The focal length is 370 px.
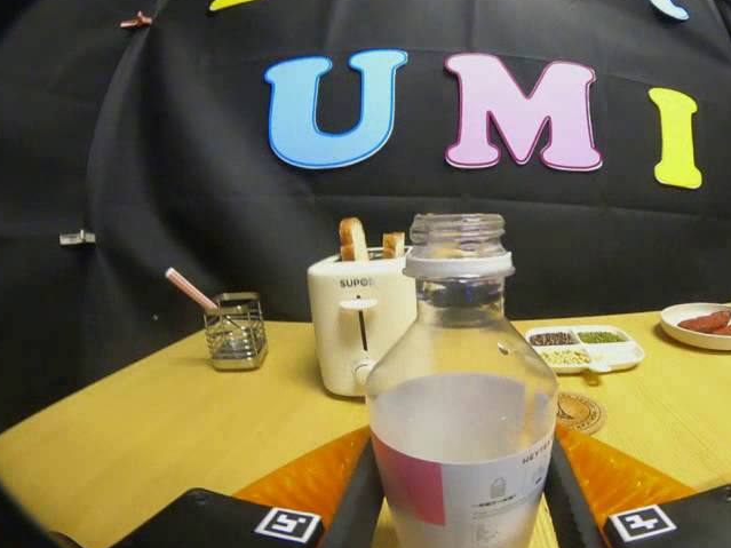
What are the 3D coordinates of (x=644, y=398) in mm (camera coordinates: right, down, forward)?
(283, 158, 294)

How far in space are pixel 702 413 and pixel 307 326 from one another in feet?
2.018

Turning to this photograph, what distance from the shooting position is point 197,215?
28.49 inches

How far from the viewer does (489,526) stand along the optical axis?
0.307 feet

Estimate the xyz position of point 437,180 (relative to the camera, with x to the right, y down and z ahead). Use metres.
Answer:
(0.130, -0.205, 0.683)

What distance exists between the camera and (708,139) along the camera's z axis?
0.612 meters

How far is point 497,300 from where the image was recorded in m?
0.104

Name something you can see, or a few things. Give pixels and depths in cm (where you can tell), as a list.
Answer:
- wooden table (164, 429)
- wire holder (236, 332)
- white toaster (356, 324): 36.8 cm
- round brown coaster (585, 413): 29.1 cm

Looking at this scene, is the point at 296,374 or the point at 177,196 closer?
the point at 296,374

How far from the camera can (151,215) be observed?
734 mm

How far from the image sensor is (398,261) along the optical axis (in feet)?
1.226

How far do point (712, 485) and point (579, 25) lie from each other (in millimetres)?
1030

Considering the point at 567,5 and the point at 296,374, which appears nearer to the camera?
the point at 296,374

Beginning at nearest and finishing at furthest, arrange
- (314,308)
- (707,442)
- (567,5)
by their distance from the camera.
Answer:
(707,442) < (314,308) < (567,5)

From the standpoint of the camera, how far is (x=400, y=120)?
668mm

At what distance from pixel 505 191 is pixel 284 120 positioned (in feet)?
1.548

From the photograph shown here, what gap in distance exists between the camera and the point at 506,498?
3.58 inches

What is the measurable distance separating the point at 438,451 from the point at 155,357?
22.65 inches
